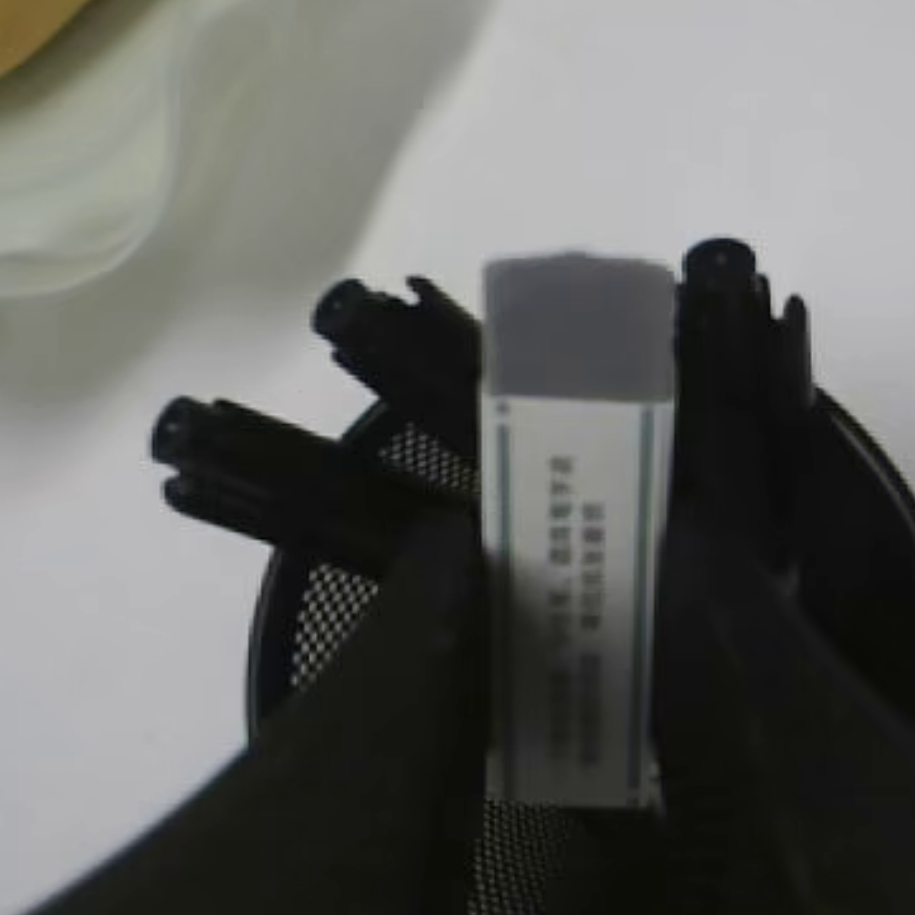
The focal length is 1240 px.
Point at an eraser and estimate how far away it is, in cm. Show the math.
Position in the image: (579, 569)
Opposite edges: (579, 254), (579, 807)
Span in pixels = 807 - 254 = 553 px
Real span: about 5.1 cm
Depth = focal length * real span / span in pixels = 1240 * 5.1 / 553 = 11.4 cm
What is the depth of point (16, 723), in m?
0.261
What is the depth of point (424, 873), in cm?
7.6
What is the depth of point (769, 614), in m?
0.096
